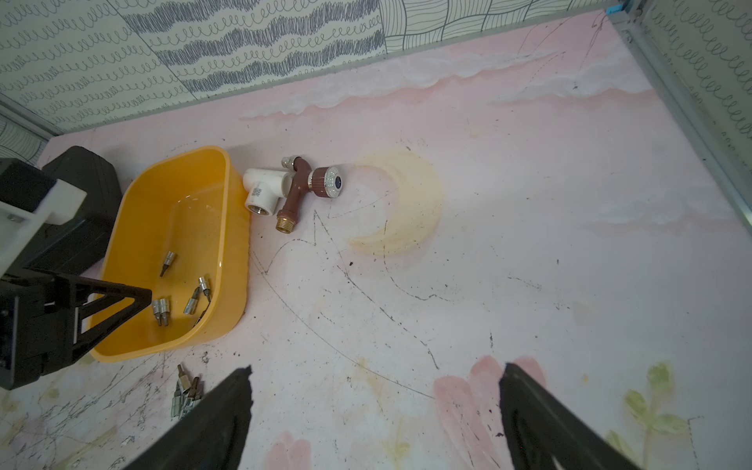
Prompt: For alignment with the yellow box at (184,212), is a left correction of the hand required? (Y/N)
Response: Y

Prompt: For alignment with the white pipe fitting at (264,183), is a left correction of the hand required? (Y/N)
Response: Y

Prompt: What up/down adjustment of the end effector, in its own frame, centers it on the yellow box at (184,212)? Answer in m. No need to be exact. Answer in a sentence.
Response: In the gripper frame, the vertical correction needed to align with the yellow box at (184,212) is 0.07 m down.

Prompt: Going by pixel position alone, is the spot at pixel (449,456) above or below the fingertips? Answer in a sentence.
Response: In the frame, the spot at pixel (449,456) is below the fingertips.

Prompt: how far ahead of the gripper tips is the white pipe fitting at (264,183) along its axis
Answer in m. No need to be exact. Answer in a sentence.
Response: Ignoring sideways offset, the white pipe fitting at (264,183) is ahead of the fingertips along the gripper's pointing direction by 0.28 m.

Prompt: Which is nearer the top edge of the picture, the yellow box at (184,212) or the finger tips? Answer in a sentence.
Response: The yellow box at (184,212) is closer to the top edge than the finger tips.

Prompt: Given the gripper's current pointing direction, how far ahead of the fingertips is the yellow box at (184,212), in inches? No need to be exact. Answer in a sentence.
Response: Moving straight along its axis, the tool tip reaches the level of the yellow box at (184,212) after 12 in.

